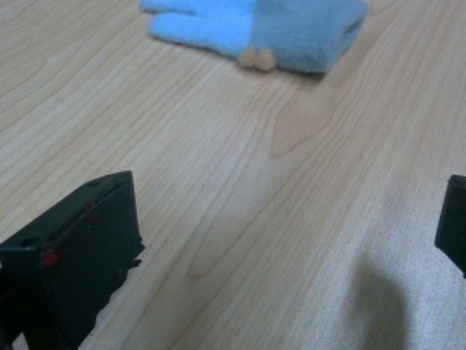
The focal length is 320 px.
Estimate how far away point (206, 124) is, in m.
0.142
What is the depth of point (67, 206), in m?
0.067
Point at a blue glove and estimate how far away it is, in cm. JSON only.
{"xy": [289, 34], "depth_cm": 15.4}
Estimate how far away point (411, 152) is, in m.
0.137
